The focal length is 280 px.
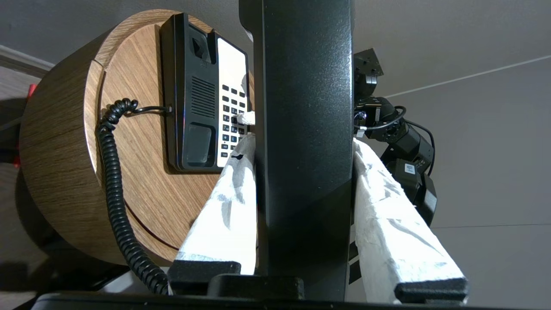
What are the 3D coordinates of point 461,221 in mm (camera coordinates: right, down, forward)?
(594, 206, 888)

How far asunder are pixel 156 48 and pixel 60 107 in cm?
14.1

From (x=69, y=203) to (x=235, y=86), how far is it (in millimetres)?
276

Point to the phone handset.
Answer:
(303, 129)

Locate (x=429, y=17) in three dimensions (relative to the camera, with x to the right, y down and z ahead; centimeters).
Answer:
(36.4, -33.2, 65.9)

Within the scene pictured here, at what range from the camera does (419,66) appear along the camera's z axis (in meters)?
0.89

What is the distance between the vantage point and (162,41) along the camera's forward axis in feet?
1.24

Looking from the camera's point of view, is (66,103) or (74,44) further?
(74,44)

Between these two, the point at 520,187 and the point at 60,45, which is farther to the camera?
the point at 520,187

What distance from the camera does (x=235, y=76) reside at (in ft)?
1.51

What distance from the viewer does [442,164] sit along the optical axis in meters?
0.94

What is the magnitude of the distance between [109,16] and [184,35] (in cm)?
33.7

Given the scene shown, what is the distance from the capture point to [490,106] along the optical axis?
90.4 cm

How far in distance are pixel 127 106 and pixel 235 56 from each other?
0.698 ft

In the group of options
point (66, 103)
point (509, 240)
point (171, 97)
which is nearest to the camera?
point (66, 103)

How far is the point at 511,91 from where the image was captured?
885 mm

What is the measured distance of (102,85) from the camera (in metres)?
0.31

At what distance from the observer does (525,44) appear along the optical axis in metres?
0.81
